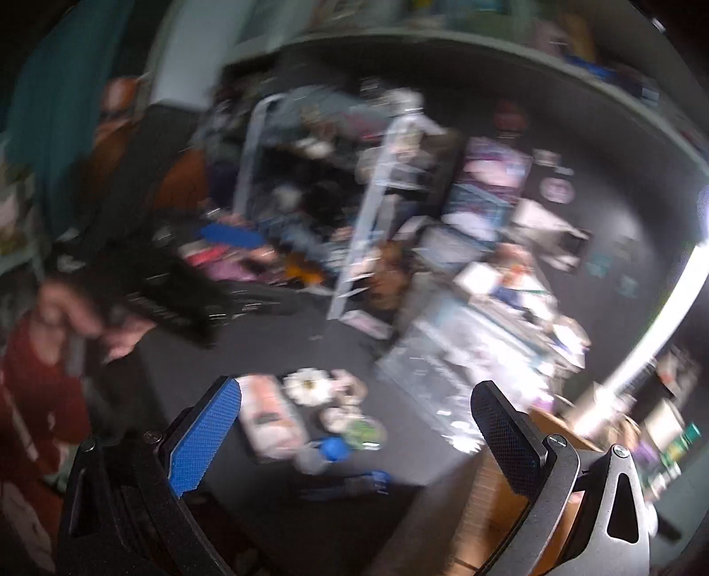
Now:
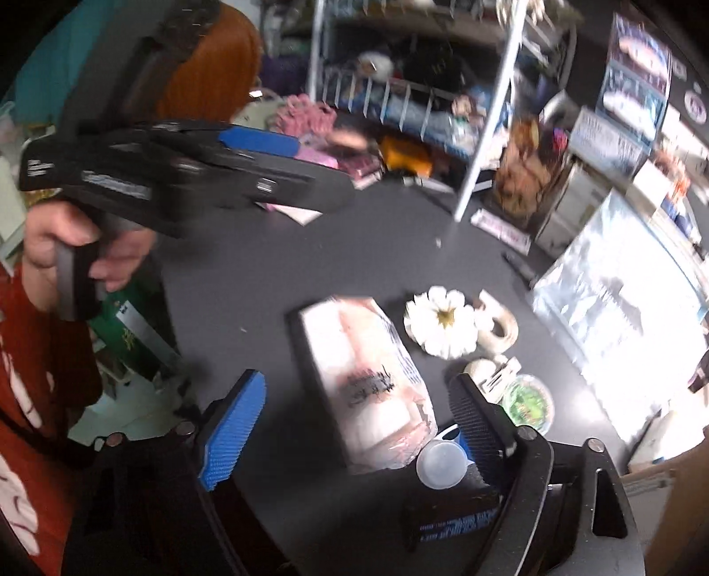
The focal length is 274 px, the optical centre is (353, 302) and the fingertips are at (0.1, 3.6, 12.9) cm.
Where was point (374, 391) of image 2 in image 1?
[270, 421]
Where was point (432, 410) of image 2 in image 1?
[301, 432]
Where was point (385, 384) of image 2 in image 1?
[276, 418]
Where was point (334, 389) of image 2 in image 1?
[248, 420]
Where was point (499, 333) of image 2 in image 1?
[348, 393]
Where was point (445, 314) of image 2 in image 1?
[309, 383]
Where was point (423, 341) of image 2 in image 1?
[296, 397]
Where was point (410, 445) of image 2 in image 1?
[289, 449]
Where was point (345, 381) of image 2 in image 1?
[254, 416]
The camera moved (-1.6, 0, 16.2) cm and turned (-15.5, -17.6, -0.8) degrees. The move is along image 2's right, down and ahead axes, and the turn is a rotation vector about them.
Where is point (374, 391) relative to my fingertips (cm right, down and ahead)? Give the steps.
Match in image 1: (270, 421)
Lens distortion: too large to triangulate
Estimated depth ≈ 15.1 cm
Right of the camera ≈ 1.2 cm
Down from the camera ≈ 5.1 cm
From the fingertips = (right, down, depth) - fingertips = (1.2, 5.1, 15.1) - (0.1, 3.6, 12.9) = (1.1, 1.5, 2.2) cm
Is that point where the fingertips would close? no
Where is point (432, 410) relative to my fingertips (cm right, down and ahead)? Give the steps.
Match in image 1: (301, 432)
Lens distortion: too large to triangulate
Estimated depth ≈ 15.2 cm
Right of the camera ≈ 4.8 cm
Down from the camera ≈ 6.6 cm
From the fingertips = (right, down, depth) - fingertips = (4.8, 6.6, 15.2) - (0.1, 3.6, 12.9) = (4.7, 3.0, 2.3) cm
Is that point where the fingertips would close? no
